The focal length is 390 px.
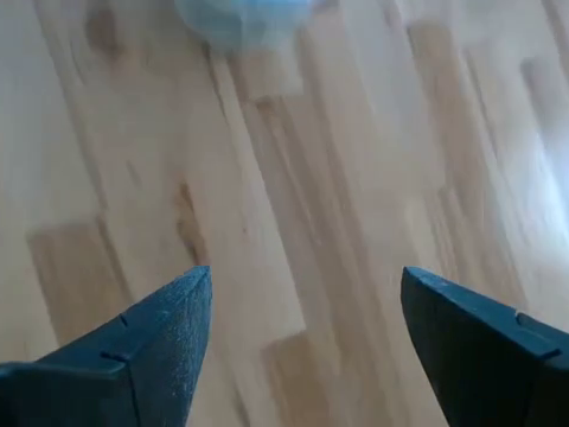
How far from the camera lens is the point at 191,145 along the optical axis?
0.736 feet

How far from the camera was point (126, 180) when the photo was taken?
21.2 centimetres

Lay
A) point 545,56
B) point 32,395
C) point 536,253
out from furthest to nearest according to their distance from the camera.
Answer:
point 545,56 → point 536,253 → point 32,395

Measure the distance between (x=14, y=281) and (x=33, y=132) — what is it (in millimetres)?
79

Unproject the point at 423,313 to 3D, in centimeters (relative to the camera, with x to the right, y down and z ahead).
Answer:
(3.3, 2.4, 9.3)

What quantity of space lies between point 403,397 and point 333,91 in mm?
204

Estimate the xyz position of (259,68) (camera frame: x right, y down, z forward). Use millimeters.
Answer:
(-16, -91, 240)

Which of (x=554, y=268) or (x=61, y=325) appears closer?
(x=61, y=325)

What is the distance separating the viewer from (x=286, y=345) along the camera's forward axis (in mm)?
230

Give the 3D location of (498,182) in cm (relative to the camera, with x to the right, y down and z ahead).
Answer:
(15.7, -2.3, 28.4)

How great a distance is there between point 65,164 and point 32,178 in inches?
0.71

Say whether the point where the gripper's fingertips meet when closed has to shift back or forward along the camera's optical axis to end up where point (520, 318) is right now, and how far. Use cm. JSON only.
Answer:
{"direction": "back", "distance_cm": 3.5}

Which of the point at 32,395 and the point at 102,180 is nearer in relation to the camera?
the point at 32,395

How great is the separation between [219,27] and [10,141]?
0.127 metres

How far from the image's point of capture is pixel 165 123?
0.725 feet

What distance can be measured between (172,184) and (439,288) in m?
0.167

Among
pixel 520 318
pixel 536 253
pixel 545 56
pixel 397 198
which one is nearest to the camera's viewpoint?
pixel 520 318

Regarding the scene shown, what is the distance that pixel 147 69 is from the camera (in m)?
0.221

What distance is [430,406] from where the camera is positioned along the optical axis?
253 millimetres

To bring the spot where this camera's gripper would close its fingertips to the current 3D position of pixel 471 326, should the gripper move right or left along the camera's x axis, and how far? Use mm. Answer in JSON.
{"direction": "right", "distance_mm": 29}

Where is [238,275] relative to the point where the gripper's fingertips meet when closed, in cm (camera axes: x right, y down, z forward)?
(-3.5, 1.8, 11.6)

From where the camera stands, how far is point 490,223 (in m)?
0.279

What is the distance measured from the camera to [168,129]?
0.221m

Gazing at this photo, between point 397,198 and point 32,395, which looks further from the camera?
point 397,198

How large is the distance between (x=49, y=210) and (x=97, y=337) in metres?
0.165

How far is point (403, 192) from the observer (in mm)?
261

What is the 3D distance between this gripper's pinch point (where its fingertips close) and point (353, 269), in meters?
0.143
